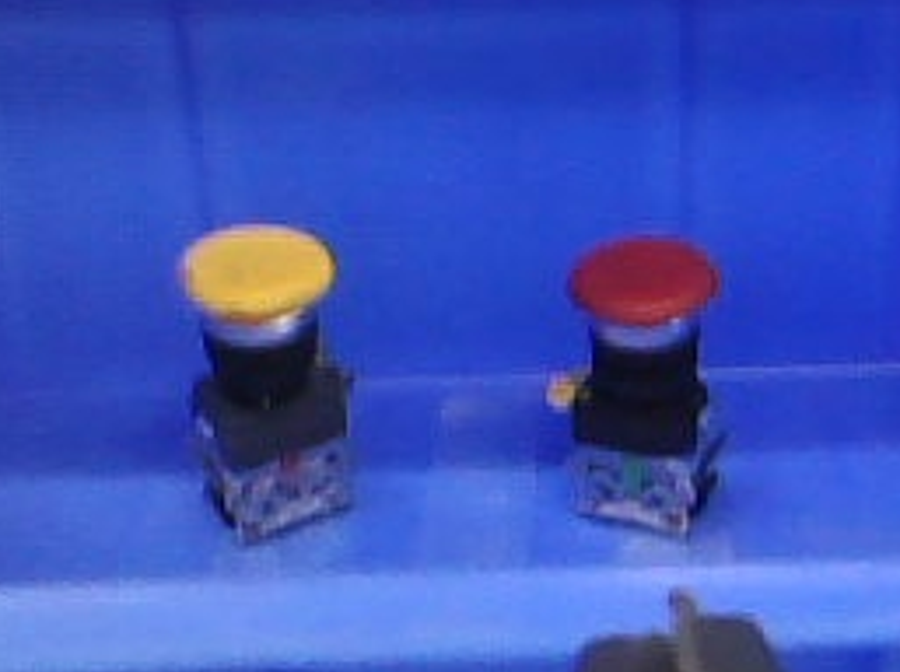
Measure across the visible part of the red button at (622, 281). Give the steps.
True span ≈ 3.8 cm
Endpoints: (569, 281), (719, 281)
Span in the image = 719 − 569 = 150 px
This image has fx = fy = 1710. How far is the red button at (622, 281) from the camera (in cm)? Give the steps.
Depth = focal length × true span ÷ span in the image = 1710 × 3.8 ÷ 150 = 43.3 cm
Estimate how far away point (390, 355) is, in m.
0.504
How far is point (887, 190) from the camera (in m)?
0.490
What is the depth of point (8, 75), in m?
0.459
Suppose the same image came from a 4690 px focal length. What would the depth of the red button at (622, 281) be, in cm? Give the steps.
Depth = focal length × true span ÷ span in the image = 4690 × 3.8 ÷ 150 = 118.8 cm
